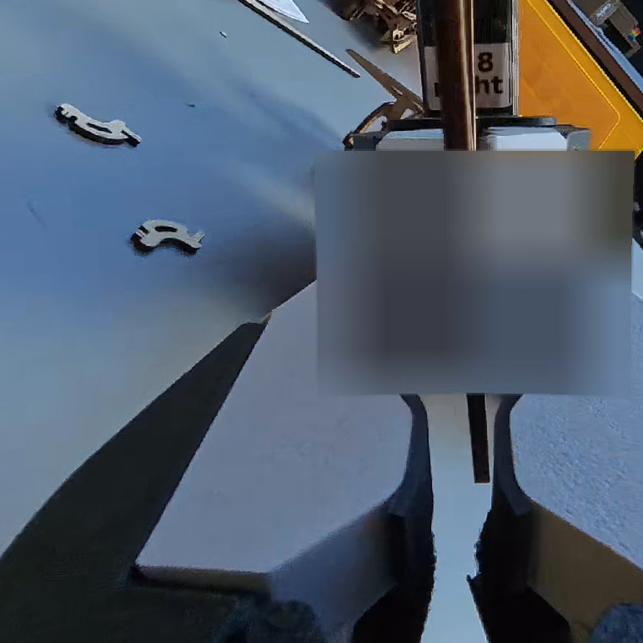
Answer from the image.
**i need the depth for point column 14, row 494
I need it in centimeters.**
16.9 centimeters

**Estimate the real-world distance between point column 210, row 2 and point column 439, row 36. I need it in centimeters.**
33.2 centimeters

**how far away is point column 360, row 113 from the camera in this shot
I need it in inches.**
16.9 inches

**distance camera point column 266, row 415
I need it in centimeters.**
8.6 centimeters

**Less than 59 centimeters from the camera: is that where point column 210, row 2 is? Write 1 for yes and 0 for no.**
1

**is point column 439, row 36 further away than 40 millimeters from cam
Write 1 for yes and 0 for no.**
1

